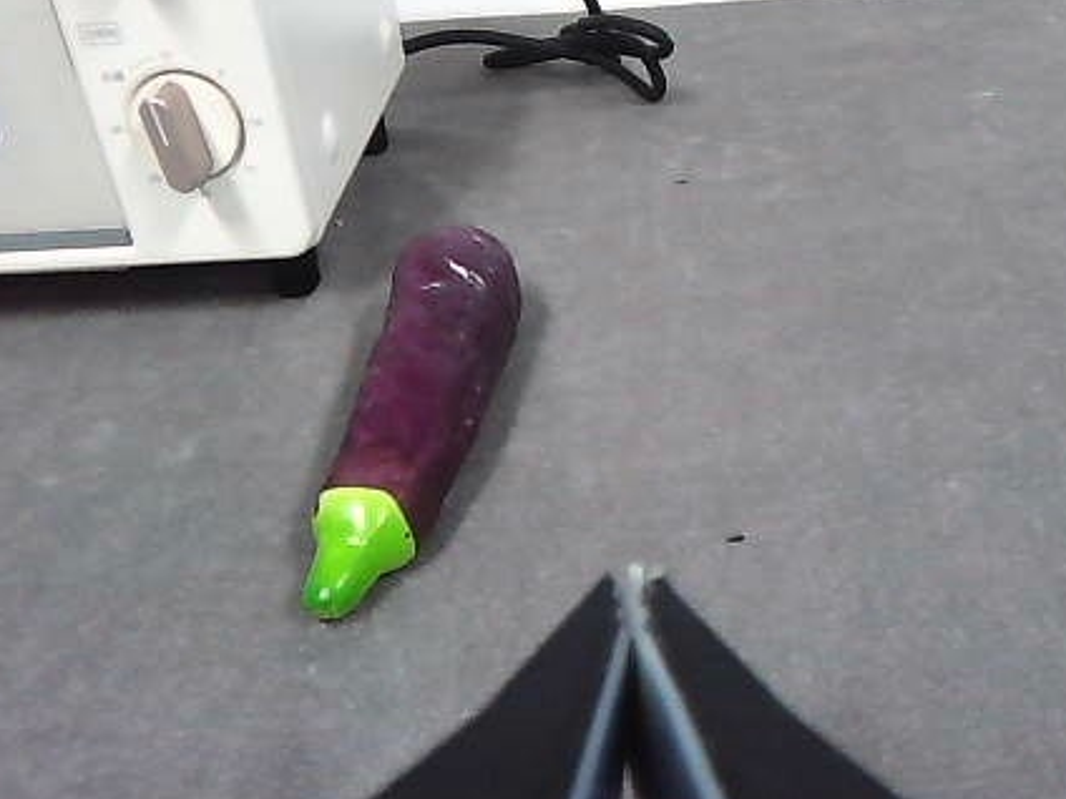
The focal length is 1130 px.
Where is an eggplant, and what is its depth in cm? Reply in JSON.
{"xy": [438, 355], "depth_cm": 33.8}
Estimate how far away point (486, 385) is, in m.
0.36
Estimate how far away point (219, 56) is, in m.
0.37
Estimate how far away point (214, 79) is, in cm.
37.1
